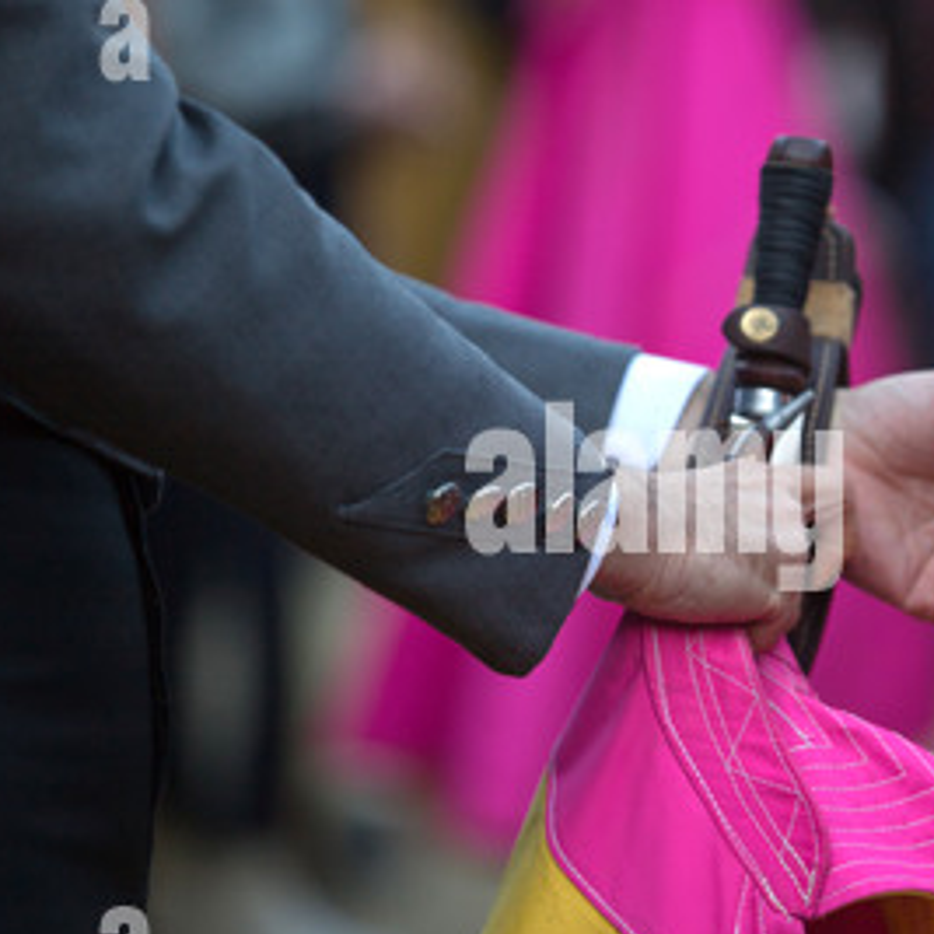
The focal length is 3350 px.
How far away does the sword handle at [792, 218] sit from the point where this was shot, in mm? 1515 mm
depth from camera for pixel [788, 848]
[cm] 136.3 cm
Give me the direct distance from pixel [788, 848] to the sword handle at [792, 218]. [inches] 12.2 in
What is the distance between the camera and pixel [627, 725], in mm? 1409 mm
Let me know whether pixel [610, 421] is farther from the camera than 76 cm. yes
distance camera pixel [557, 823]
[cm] 140.5 cm
